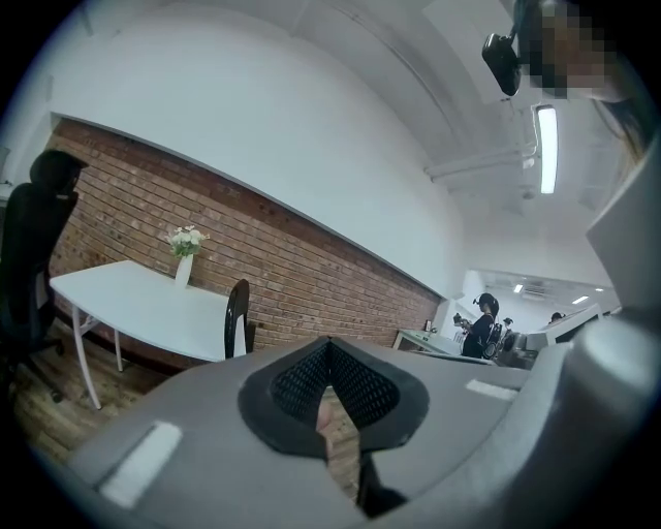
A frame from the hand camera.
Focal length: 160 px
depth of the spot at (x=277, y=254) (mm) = 1025
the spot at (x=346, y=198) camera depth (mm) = 1100
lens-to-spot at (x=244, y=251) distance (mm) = 910
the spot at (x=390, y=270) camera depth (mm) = 1672
